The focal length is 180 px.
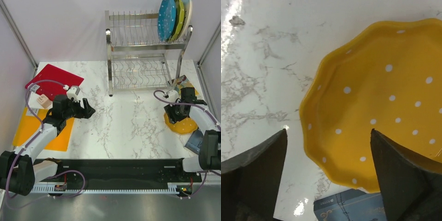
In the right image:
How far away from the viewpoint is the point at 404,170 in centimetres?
8.0

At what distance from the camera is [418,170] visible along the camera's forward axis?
2.79 inches

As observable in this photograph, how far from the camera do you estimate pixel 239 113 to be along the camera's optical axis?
7.60 inches

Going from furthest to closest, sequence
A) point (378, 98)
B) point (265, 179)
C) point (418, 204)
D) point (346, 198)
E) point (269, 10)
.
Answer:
point (346, 198)
point (378, 98)
point (269, 10)
point (265, 179)
point (418, 204)

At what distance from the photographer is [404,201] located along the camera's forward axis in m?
0.079

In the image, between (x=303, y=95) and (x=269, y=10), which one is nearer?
(x=269, y=10)

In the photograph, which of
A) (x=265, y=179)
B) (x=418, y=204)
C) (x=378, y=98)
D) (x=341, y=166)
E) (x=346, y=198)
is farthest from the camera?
(x=346, y=198)

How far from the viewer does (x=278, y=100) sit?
19.0 cm

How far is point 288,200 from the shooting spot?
0.828 ft

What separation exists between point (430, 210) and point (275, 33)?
169 millimetres

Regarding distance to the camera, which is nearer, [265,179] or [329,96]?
[265,179]

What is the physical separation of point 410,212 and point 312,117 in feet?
0.413

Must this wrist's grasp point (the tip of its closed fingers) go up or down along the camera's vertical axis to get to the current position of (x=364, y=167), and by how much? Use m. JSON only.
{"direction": "down", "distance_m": 0.049}

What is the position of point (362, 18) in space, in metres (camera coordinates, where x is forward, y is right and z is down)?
(0.164, 0.028, -0.084)

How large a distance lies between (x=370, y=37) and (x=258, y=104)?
0.129 metres

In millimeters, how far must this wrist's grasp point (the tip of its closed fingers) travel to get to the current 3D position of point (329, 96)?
46

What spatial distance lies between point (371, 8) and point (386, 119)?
111 mm

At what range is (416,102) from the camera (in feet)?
0.628

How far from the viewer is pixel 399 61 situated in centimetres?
17.1

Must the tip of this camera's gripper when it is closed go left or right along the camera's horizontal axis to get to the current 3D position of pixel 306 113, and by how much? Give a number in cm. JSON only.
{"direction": "left", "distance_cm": 2.2}

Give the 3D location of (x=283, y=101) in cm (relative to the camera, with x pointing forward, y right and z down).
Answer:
(19.1, -5.1, -0.9)

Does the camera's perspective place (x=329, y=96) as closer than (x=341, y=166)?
Yes

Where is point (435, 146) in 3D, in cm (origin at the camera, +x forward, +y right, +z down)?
(21.7, 12.6, 4.4)

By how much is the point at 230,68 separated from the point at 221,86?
0.88 inches

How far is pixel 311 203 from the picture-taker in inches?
10.17

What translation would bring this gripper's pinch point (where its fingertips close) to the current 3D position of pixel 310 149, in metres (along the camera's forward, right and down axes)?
(0.045, -0.020, 0.021)
